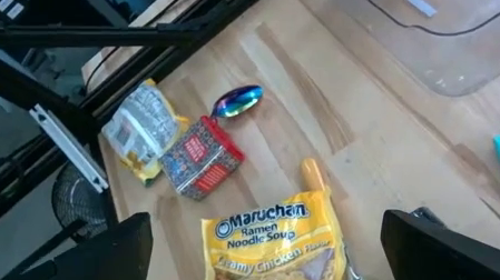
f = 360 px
fingertips—the yellow pack @ x=274, y=257 distance (mm)?

232

